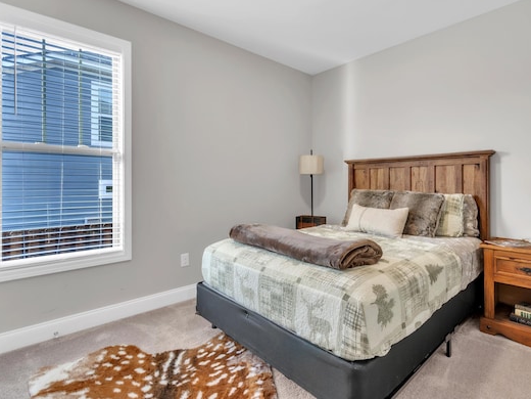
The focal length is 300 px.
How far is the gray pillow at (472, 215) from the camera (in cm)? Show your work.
Edges: (470, 194), (472, 237)
Real size ≈ 37.8 cm
Size in pixels = √((472 - 470)² + (237 - 194)²) = 43 px
Distance = focal length · real size / size in pixels = 300 · 37.8 / 43 = 263.7 cm
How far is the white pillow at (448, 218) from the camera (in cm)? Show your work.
Edges: (450, 193), (449, 237)
Real size ≈ 38.5 cm
Size in pixels = √((450 - 449)² + (237 - 193)²) = 44 px
Distance = focal length · real size / size in pixels = 300 · 38.5 / 44 = 262.5 cm
